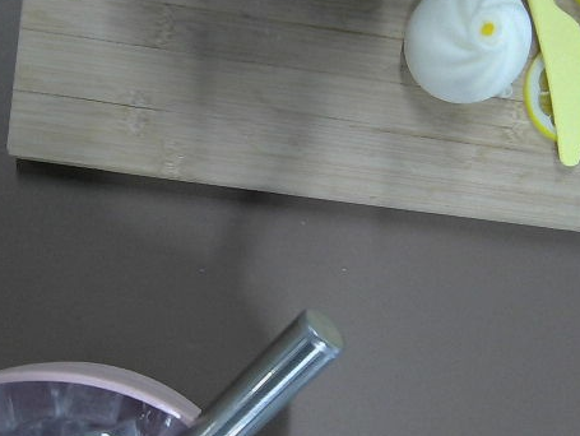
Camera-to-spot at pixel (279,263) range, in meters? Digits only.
0.324
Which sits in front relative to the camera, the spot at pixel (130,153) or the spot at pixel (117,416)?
spot at pixel (117,416)
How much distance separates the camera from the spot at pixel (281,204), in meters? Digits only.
0.322
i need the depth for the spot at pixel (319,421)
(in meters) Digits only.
0.333
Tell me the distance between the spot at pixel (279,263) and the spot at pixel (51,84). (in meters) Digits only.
0.151
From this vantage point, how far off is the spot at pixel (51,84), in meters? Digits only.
0.291
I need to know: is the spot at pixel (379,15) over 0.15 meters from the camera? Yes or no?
yes
